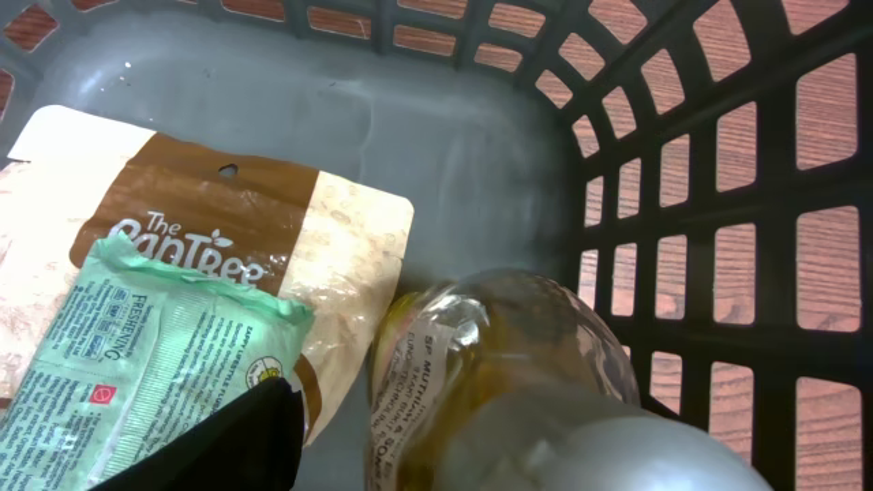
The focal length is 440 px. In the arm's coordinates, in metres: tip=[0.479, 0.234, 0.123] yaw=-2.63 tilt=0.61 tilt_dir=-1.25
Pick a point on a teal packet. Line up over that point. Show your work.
Teal packet: pixel (168, 338)
Going straight down, the gripper lands at: (404, 356)
Gap right in the picture ≈ -0.078 m
Gap up in the picture ≈ 0.010 m
Picture right, in the arm's axes = (cos(yaw), sin(yaw)) = (cos(-2.63), sin(-2.63)) = (-0.872, -0.490)
Picture up, in the arm's axes = (-sin(yaw), cos(yaw)) = (0.490, -0.872)
Move = gap right * picture right + gap up * picture up = -0.078 * (-0.872, -0.490) + 0.010 * (0.490, -0.872) = (0.073, 0.029) m
New position = tip + move = (0.479, 0.234) + (0.073, 0.029) = (0.552, 0.263) m
Distance to move = sqrt(0.073^2 + 0.029^2) = 0.079 m
Lined up to begin with (within 0.02 m)? 0.079 >= 0.02, so no
